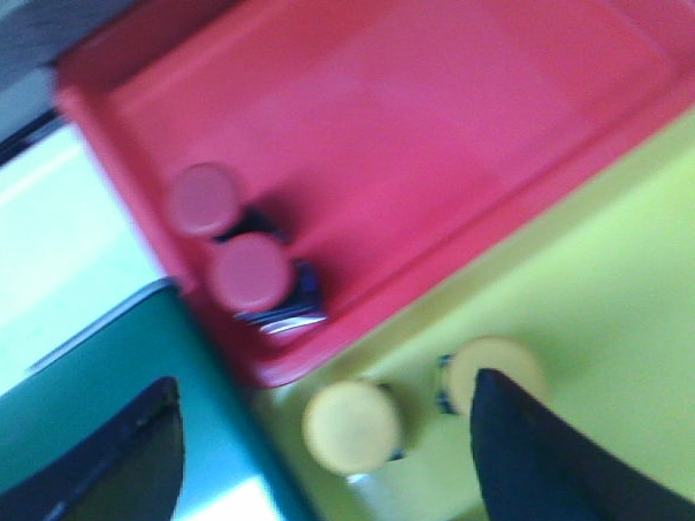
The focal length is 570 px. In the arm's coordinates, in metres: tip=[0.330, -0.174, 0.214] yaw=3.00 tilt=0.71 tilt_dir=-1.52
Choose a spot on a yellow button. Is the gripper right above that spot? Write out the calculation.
Yellow button: at (351, 424)
Going straight down, the gripper lands at: (387, 437)
Offset right in the image ≈ -0.014 m
Offset up in the image ≈ 0.005 m
Image right, in the arm's axes = (cos(yaw), sin(yaw)) = (cos(3.00), sin(3.00)) = (-0.990, 0.141)
Image up, in the arm's axes = (-sin(yaw), cos(yaw)) = (-0.141, -0.990)
Move = offset right × image right + offset up × image up = -0.014 × (-0.990, 0.141) + 0.005 × (-0.141, -0.990) = (0.013, -0.007) m
New position = tip + move = (0.330, -0.174) + (0.013, -0.007) = (0.343, -0.181) m
Length of the move = √(0.013² + (-0.007)²) = 0.015 m
Lined up (within 0.02 m)? 0.015 < 0.02, so yes
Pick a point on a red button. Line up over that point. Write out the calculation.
Red button: at (251, 276)
Going straight down, the gripper lands at: (387, 437)
Offset right in the image ≈ -0.055 m
Offset up in the image ≈ 0.070 m
Image right, in the arm's axes = (cos(yaw), sin(yaw)) = (cos(3.00), sin(3.00)) = (-0.990, 0.141)
Image up, in the arm's axes = (-sin(yaw), cos(yaw)) = (-0.141, -0.990)
Move = offset right × image right + offset up × image up = -0.055 × (-0.990, 0.141) + 0.070 × (-0.141, -0.990) = (0.045, -0.077) m
New position = tip + move = (0.330, -0.174) + (0.045, -0.077) = (0.375, -0.251) m
Length of the move = √(0.045² + (-0.077)²) = 0.089 m
Lined up to begin with (within 0.02 m)? 0.089 ≥ 0.02, so no
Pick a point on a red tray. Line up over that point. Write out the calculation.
Red tray: at (402, 131)
Going straight down, the gripper lands at: (387, 437)
Offset right in the image ≈ 0.014 m
Offset up in the image ≈ 0.178 m
Image right, in the arm's axes = (cos(yaw), sin(yaw)) = (cos(3.00), sin(3.00)) = (-0.990, 0.141)
Image up, in the arm's axes = (-sin(yaw), cos(yaw)) = (-0.141, -0.990)
Move = offset right × image right + offset up × image up = 0.014 × (-0.990, 0.141) + 0.178 × (-0.141, -0.990) = (-0.039, -0.174) m
New position = tip + move = (0.330, -0.174) + (-0.039, -0.174) = (0.291, -0.348) m
Length of the move = √((-0.039)² + (-0.174)²) = 0.178 m
Lined up to begin with (within 0.02 m)? 0.178 ≥ 0.02, so no
